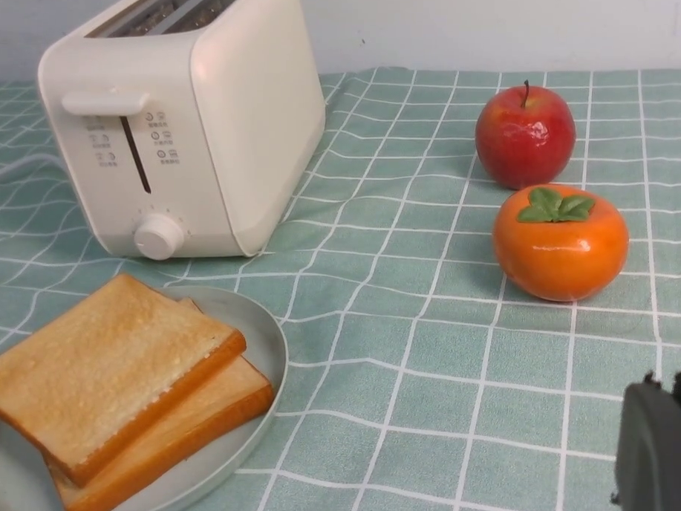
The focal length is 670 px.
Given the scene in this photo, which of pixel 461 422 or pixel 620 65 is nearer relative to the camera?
pixel 461 422

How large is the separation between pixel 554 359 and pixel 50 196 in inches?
21.26

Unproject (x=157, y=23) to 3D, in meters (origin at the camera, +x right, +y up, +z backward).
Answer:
(-0.131, 0.168, -0.507)

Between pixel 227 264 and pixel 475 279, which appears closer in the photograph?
pixel 475 279

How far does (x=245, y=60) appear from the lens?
0.489 meters

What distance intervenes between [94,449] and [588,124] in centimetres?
51.4

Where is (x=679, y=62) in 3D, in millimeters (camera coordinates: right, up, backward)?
(370, 211, -714)

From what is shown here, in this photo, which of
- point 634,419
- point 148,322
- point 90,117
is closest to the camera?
point 634,419

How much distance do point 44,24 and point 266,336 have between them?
721 mm

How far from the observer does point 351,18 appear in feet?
2.631

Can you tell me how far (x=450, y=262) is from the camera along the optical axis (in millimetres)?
496

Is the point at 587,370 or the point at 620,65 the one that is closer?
the point at 587,370

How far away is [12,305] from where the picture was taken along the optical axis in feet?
1.828

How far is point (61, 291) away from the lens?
0.559m

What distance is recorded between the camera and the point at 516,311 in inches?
17.34

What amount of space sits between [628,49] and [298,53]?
378mm

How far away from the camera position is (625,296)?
0.432 meters

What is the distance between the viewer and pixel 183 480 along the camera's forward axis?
0.375 metres

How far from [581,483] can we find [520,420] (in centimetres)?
5.0

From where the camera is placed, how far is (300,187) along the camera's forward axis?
62.9 cm

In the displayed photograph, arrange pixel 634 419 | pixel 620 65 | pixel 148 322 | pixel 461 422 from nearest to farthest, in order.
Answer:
1. pixel 634 419
2. pixel 461 422
3. pixel 148 322
4. pixel 620 65

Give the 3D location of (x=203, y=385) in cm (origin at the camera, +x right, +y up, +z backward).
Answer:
(-7.7, -7.4, -38.9)
